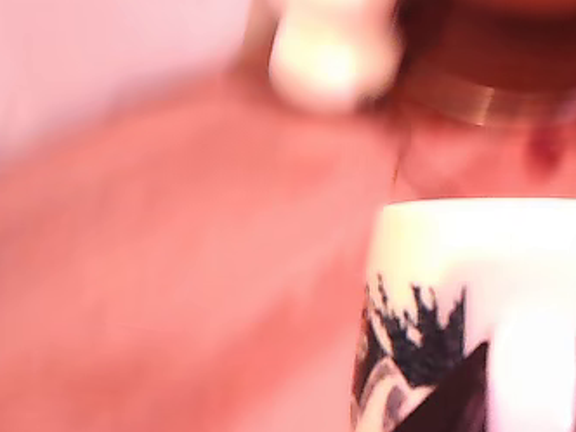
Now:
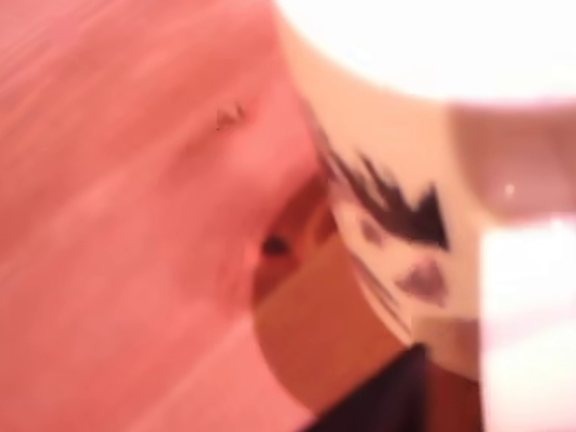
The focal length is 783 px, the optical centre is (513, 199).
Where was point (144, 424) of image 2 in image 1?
out of view
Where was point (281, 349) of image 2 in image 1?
out of view
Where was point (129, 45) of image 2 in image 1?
out of view
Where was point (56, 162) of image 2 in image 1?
out of view
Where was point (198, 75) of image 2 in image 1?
out of view
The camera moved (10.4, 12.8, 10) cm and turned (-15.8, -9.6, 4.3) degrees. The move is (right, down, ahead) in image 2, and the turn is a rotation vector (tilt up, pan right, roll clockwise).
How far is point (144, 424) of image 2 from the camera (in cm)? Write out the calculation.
Match in image 1: out of view, so can't triangulate
Depth ~ 14.6 cm
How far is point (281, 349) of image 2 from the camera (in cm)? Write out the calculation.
Match in image 1: out of view, so can't triangulate
Depth ~ 15.3 cm
